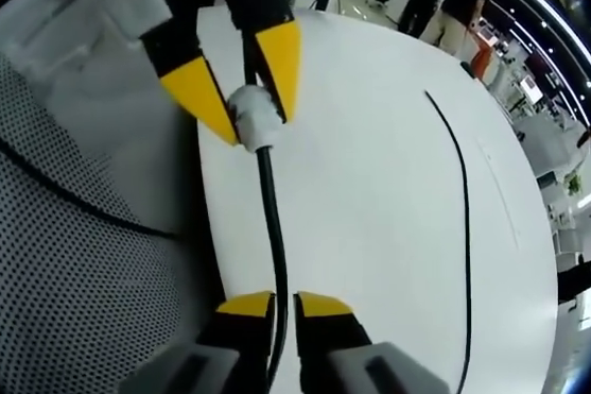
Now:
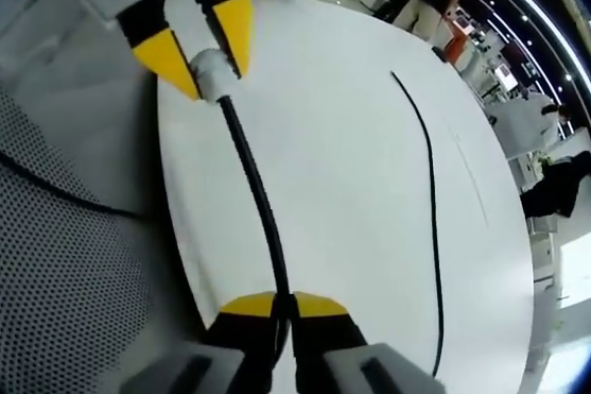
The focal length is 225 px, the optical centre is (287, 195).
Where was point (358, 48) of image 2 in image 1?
[391, 67]
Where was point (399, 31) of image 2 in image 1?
[428, 47]
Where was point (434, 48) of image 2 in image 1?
[462, 63]
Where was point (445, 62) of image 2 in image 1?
[473, 77]
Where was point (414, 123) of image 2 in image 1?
[447, 143]
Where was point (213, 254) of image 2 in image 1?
[254, 277]
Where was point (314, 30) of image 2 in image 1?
[348, 49]
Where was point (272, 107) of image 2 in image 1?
[312, 129]
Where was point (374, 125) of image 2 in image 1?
[411, 148]
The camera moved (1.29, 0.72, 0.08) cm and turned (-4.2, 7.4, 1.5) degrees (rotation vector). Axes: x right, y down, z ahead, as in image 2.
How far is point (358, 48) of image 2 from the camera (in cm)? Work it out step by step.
Match in image 1: (391, 67)
Lens distortion: too large to triangulate
Depth by eye ≈ 39.2 cm
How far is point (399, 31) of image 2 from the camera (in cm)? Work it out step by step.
Match in image 1: (428, 47)
Lens distortion: too large to triangulate
Depth by eye ≈ 59.3 cm
